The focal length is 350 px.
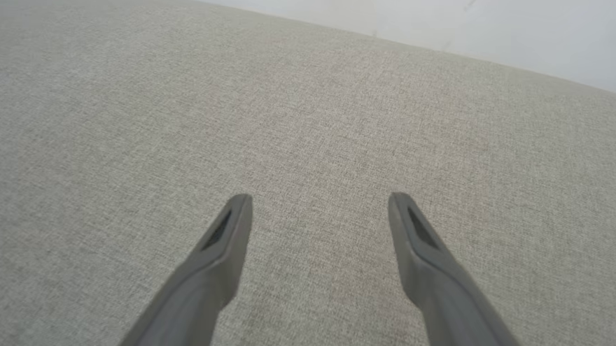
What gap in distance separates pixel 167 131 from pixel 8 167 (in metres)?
0.08

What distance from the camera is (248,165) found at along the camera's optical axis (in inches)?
7.43

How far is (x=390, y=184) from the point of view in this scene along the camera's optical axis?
0.18m

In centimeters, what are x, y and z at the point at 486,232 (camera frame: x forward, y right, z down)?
(16.2, 8.6, 2.9)

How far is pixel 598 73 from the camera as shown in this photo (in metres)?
0.40

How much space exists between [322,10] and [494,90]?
12.55 inches

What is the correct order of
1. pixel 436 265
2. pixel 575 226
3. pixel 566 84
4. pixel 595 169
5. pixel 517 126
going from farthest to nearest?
pixel 566 84 → pixel 517 126 → pixel 595 169 → pixel 575 226 → pixel 436 265

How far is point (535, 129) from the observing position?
219mm

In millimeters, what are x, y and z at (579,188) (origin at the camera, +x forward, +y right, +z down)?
(182, 153, 9)

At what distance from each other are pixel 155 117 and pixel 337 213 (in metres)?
0.13

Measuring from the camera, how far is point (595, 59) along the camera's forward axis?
39.3cm

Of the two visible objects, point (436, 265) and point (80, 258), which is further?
point (80, 258)

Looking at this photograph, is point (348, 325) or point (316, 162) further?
point (316, 162)

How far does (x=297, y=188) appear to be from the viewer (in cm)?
17.8

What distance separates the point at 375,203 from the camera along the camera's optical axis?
172mm

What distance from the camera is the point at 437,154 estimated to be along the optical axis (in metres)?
0.20

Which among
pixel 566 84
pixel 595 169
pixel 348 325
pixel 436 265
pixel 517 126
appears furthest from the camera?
pixel 566 84

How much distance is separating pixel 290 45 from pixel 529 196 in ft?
0.70

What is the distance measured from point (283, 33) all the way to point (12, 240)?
0.24 m

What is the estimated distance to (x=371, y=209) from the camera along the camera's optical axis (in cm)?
17.0

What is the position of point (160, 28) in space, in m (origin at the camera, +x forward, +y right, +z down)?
(0.305, -0.130, -0.128)

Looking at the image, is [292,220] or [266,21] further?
[266,21]

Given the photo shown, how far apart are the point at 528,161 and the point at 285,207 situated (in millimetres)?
147
